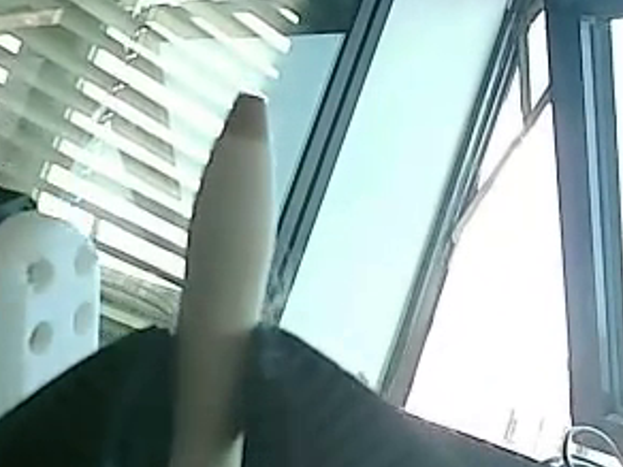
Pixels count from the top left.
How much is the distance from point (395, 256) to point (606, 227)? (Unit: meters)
Roughly 0.280 meters.
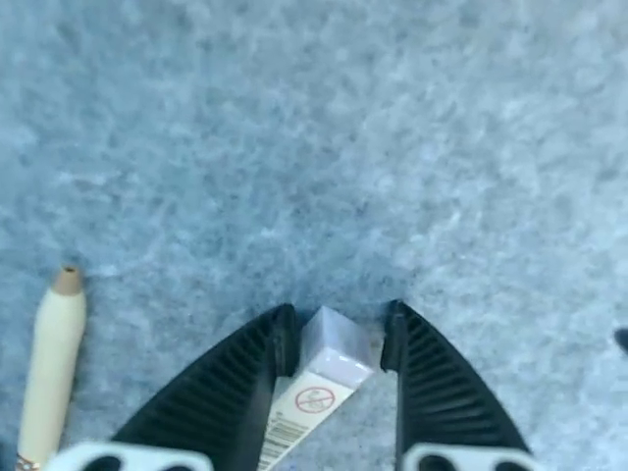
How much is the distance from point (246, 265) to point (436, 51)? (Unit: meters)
Roughly 0.064 meters.
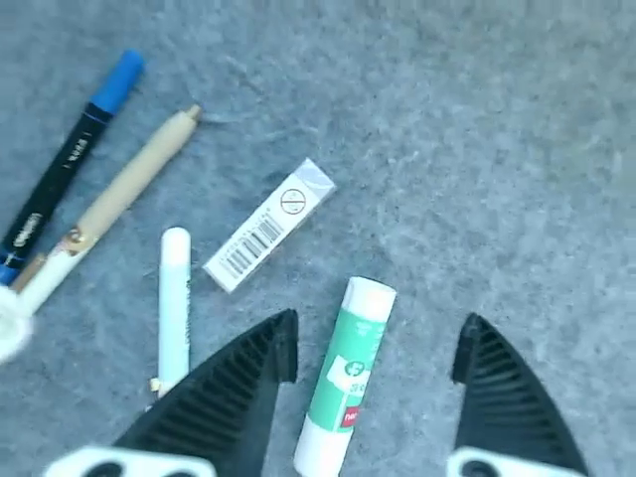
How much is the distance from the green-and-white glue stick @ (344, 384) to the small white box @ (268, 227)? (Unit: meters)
Roughly 0.068 meters.
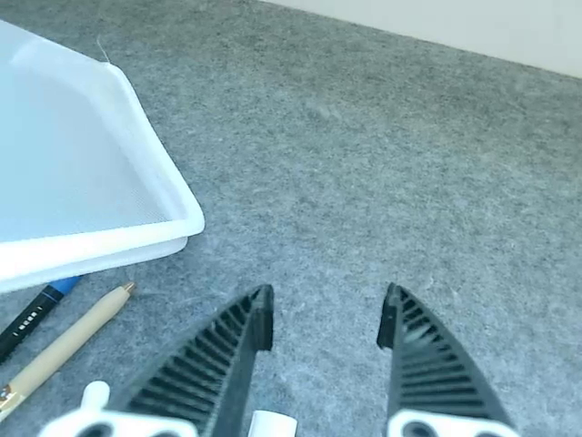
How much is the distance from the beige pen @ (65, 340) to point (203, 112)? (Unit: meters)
Roughly 0.177 meters.
